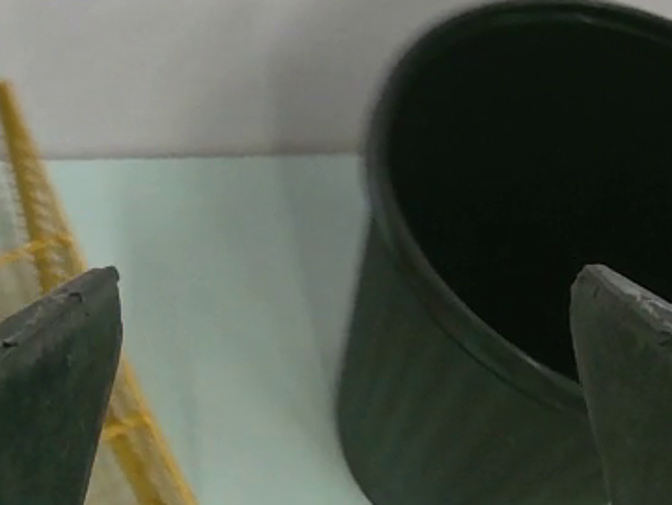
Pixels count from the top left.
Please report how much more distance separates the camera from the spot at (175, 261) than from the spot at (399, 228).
29.0 centimeters.
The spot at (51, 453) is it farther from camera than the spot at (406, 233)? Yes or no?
no
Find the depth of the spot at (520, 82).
I'd estimate 43.4 centimeters.
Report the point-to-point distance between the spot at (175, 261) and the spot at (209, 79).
Best guess: 13.8 centimeters.
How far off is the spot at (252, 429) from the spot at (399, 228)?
Approximately 27.2 centimeters.
